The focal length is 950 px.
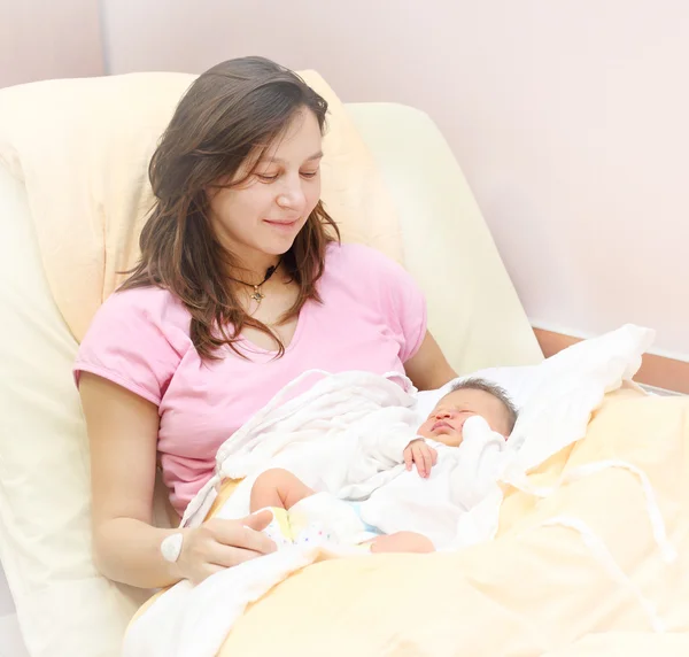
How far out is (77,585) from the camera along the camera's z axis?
4.02ft

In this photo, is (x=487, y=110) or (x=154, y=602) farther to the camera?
(x=487, y=110)

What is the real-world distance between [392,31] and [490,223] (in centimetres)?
49

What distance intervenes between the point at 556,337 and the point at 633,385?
0.62 m

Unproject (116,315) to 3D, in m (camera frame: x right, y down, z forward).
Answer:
(-0.31, -0.02, 1.27)

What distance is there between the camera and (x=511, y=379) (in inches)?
57.7

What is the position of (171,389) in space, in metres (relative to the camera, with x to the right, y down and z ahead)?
(-0.23, 0.08, 1.25)

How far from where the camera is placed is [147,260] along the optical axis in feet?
4.49

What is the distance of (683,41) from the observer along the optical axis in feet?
5.31

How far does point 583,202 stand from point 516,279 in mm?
261

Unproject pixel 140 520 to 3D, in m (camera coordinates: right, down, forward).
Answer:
(-0.25, 0.24, 1.18)

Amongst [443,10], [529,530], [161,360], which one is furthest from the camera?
[443,10]

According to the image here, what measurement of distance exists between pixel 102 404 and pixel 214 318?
198 mm

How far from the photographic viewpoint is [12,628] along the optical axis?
1.33 m

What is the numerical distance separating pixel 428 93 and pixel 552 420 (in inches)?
45.2

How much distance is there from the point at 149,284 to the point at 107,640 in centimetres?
47

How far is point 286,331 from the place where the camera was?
4.54 ft

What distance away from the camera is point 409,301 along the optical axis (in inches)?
59.8

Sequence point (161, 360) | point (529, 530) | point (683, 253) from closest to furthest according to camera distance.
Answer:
point (529, 530), point (161, 360), point (683, 253)

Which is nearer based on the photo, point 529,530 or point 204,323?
point 529,530

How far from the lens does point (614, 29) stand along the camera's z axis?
172cm

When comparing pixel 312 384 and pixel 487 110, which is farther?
pixel 487 110

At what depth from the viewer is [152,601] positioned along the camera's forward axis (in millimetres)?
1099
